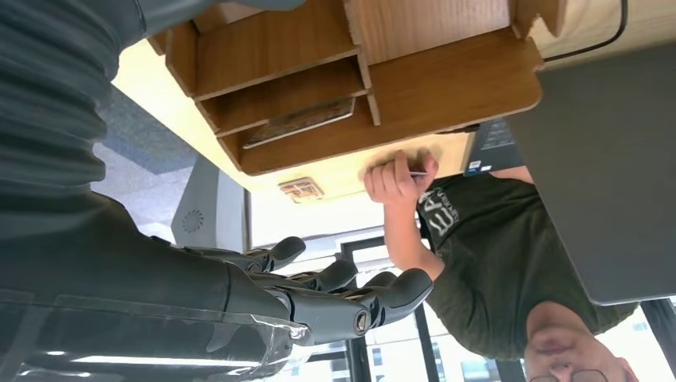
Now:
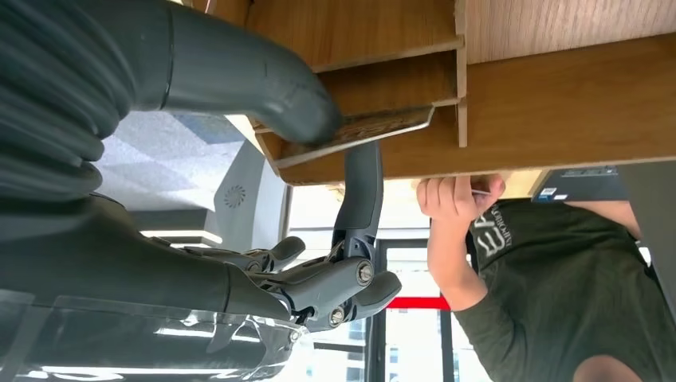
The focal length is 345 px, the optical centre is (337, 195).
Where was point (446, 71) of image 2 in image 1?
[355, 71]
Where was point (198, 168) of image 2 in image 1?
[148, 201]
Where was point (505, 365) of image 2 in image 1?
[471, 330]
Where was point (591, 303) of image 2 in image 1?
[531, 259]
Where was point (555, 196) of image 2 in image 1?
[481, 168]
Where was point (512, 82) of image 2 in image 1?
[407, 74]
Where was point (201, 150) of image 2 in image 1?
[149, 182]
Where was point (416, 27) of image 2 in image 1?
[327, 42]
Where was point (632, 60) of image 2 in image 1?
[483, 50]
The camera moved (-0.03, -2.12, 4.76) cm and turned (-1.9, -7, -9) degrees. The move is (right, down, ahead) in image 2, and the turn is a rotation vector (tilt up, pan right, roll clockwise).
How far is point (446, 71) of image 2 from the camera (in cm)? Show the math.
Match in image 1: (355, 71)
Lens distortion: small
Without the rotation = (355, 71) rotated by (1.9, 7, 9) degrees = (419, 63)
Disparity in x = 419 - 446 = -27 px
Pixels from centre = 419 - 337 = 82 px
Depth = (focal length * move right - pixels from centre * move ahead) / disparity = (345 * (-0.03) - 82 * 4.76) / (-27) = (-10.35 - 390.32) / (-27) = -400.67 / (-27) = 14.8 cm
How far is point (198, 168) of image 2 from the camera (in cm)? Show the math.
Match in image 1: (148, 201)
Lens distortion: small
Without the rotation = (148, 201) rotated by (1.9, 7, 9) degrees = (201, 165)
Disparity in x = 201 - 198 = 3 px, too small to triangulate
Depth: about 233.0 cm
